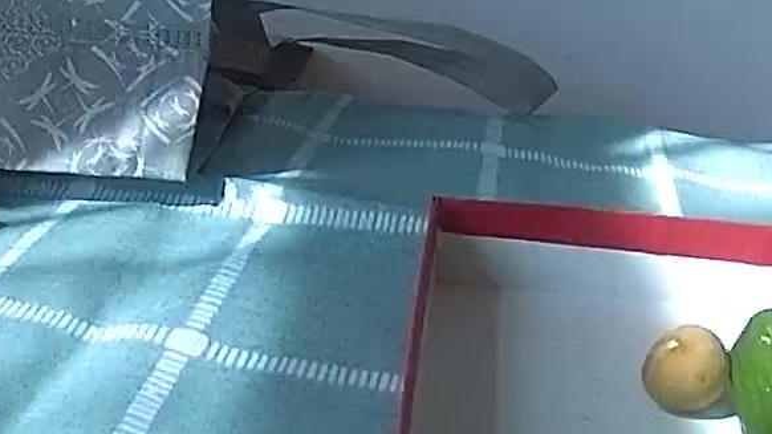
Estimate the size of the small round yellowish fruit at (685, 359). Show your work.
Actual size ~ 2.7 cm
Opposite edges: (685, 325), (685, 413)
Size in pixels = 413 - 325 = 88 px
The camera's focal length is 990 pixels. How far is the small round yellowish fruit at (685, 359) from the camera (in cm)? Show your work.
Distance from the camera = focal length * actual size / size in pixels = 990 * 2.7 / 88 = 30.4 cm
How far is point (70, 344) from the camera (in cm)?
33.0
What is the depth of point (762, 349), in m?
0.281
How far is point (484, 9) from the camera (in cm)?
68.8
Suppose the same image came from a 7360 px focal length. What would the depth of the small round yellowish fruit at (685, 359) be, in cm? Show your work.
Distance from the camera = focal length * actual size / size in pixels = 7360 * 2.7 / 88 = 225.8 cm
